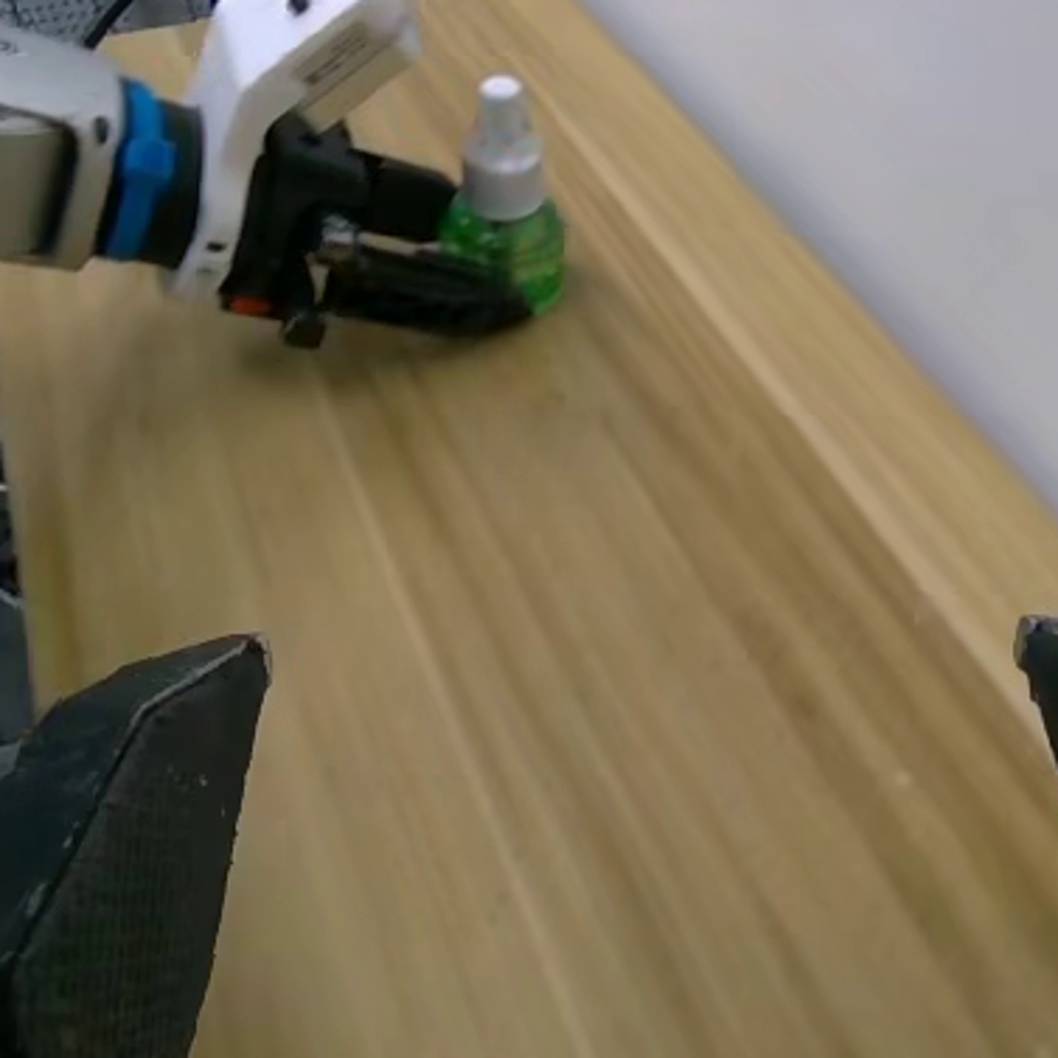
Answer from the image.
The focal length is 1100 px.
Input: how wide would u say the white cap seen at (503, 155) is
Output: 2.5 centimeters
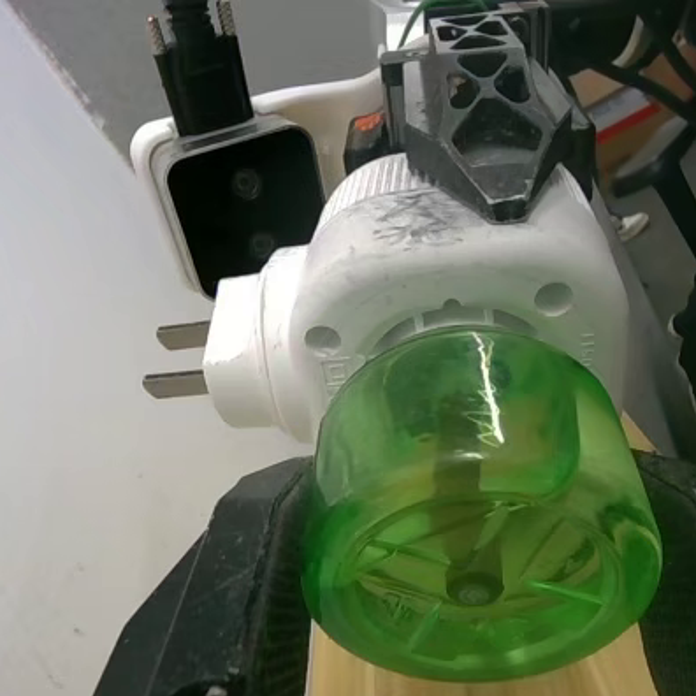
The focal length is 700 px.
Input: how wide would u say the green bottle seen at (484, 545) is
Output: 3.8 centimeters
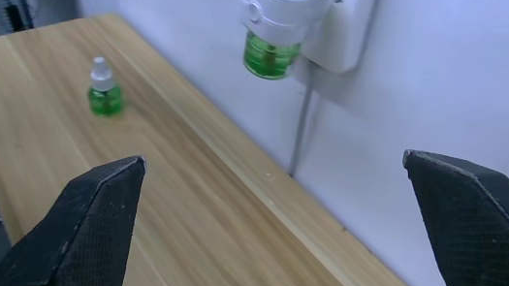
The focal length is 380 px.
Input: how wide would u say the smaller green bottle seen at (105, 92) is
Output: 3.3 centimeters
